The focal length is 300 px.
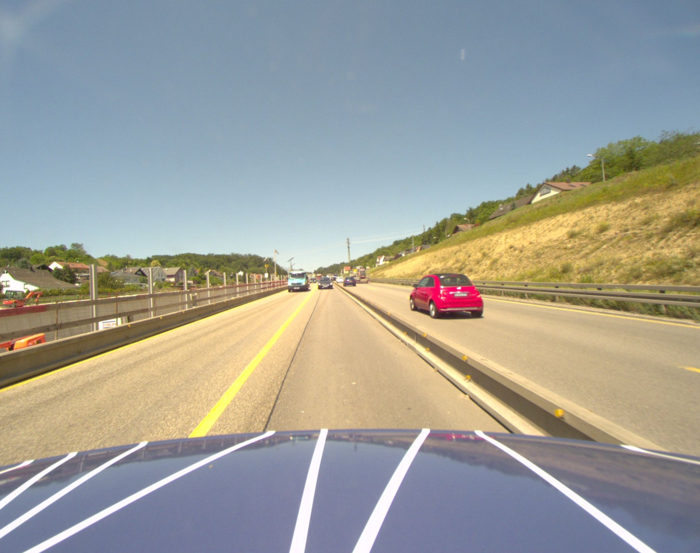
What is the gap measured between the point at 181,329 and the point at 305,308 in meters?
6.50

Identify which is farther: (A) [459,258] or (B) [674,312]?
(A) [459,258]

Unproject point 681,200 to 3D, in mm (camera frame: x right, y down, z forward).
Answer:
(18466, -4259, 18717)

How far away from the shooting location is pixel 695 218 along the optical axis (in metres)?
16.0

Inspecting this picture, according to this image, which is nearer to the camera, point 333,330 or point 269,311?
point 333,330

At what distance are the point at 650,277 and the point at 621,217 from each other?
9538mm

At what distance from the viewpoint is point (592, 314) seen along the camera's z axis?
11.0 m

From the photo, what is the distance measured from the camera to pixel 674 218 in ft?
55.9

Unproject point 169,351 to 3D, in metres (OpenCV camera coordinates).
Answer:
(-4.37, 1.80, 6.84)

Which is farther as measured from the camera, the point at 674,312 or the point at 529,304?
the point at 529,304

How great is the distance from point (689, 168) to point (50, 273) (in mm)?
111676

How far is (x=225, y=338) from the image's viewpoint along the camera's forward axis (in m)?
8.18

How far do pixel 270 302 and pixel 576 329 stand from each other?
1602 cm

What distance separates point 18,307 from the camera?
3238cm

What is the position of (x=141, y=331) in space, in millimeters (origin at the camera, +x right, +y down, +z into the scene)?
(-5795, 1516, 7794)

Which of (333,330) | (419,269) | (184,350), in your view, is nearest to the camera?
(184,350)

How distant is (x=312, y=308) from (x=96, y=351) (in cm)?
979

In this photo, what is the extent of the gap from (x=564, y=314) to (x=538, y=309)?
1.59 meters

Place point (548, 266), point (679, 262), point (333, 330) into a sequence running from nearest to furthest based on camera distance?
point (333, 330), point (679, 262), point (548, 266)

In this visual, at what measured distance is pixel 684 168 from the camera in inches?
858

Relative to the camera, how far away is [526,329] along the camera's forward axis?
874 cm

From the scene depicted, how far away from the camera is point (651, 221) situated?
18.7 metres

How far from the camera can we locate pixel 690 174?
812 inches
